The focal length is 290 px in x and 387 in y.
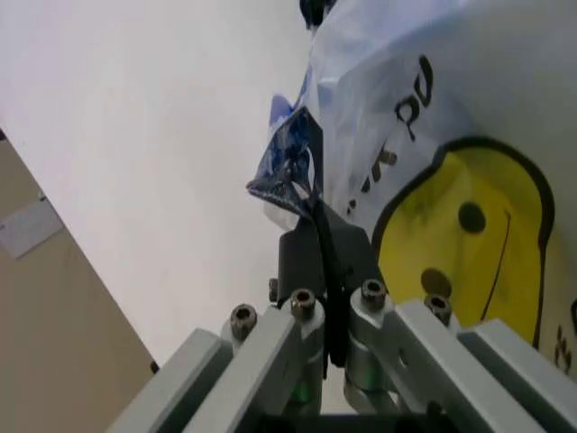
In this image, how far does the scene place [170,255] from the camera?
1.846ft

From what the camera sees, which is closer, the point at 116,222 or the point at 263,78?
the point at 263,78

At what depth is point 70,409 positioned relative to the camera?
5.258 ft

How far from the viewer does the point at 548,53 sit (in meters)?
0.190

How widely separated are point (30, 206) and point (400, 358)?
7.525 ft

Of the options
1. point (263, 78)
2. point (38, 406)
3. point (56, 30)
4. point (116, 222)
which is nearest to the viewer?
point (263, 78)

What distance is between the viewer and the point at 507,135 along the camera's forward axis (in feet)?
0.685

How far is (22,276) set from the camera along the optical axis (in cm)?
162.6

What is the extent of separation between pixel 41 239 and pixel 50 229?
6.4 centimetres

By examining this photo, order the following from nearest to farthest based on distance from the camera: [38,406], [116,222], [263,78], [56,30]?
[263,78]
[56,30]
[116,222]
[38,406]

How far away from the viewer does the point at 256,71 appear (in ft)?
1.113

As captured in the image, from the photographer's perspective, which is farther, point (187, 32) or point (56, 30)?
point (56, 30)

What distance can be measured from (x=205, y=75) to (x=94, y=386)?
190.7 centimetres

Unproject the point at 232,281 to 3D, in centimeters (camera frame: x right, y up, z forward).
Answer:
(-9.0, -8.0, 49.5)

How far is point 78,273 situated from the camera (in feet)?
6.059

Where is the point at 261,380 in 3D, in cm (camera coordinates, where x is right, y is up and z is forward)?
(-0.5, -2.6, 6.4)

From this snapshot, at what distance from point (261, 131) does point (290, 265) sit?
0.910ft

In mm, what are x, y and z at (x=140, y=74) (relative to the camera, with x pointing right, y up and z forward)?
(-216, 162, 433)

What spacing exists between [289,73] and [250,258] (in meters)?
0.221

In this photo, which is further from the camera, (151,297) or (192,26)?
(151,297)

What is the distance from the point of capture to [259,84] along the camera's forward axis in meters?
0.343

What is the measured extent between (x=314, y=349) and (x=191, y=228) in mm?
447

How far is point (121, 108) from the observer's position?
48.1 cm
